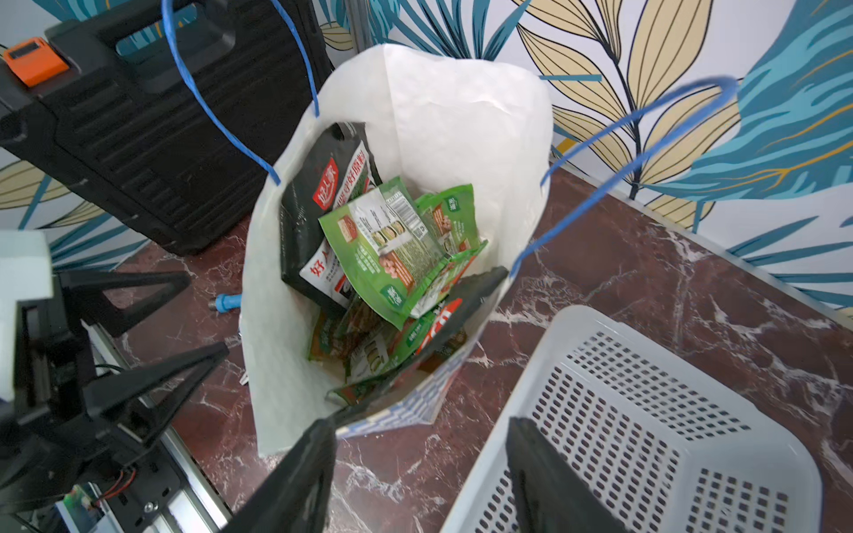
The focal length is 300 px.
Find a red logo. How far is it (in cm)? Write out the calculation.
Location: (324, 195)
Opposite edges: (320, 206), (336, 165)
Span in pixels = √((336 - 320)² + (206 - 165)²) = 44 px
Actual span ≈ 4.2 cm
Distance from the camera = focal length · actual span / span in pixels = 300 · 4.2 / 44 = 28.6 cm
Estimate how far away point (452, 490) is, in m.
0.370
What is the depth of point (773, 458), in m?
0.305
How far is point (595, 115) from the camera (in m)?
0.505
